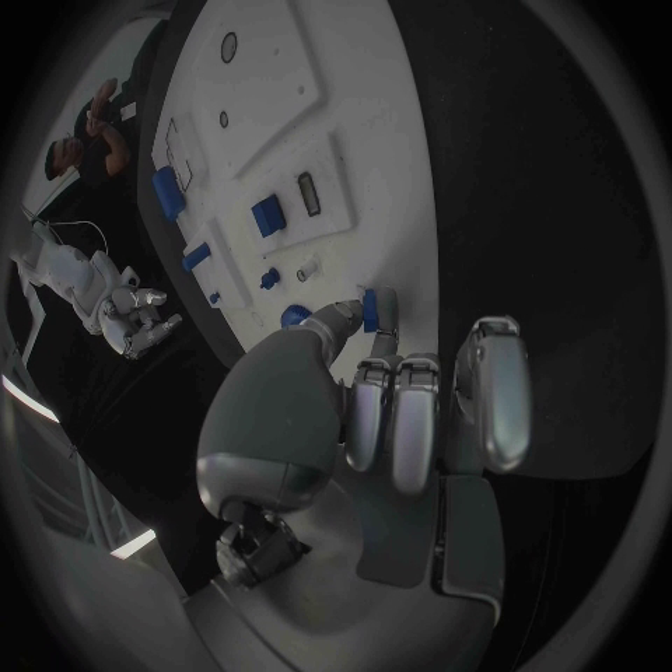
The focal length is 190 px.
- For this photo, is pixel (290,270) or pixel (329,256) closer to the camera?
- Pixel (329,256)
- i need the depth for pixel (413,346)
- 15.7 cm
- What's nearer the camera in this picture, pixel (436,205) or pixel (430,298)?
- Pixel (436,205)
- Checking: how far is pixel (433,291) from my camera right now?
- 12.1 cm
